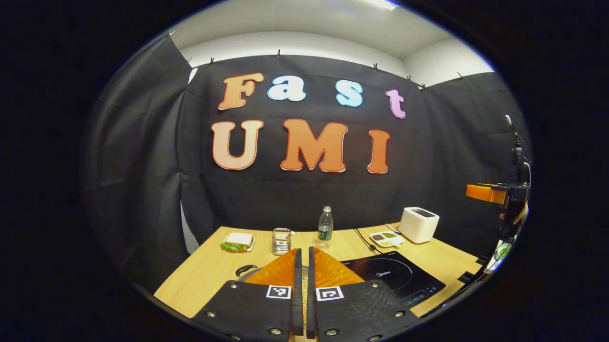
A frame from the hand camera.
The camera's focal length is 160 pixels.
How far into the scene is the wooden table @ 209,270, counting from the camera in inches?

13.5

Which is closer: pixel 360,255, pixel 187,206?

pixel 360,255

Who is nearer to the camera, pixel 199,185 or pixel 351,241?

pixel 351,241

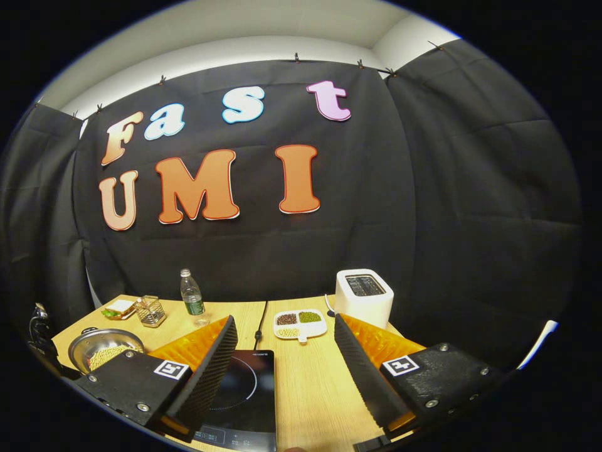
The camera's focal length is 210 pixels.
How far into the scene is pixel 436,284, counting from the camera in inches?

28.2

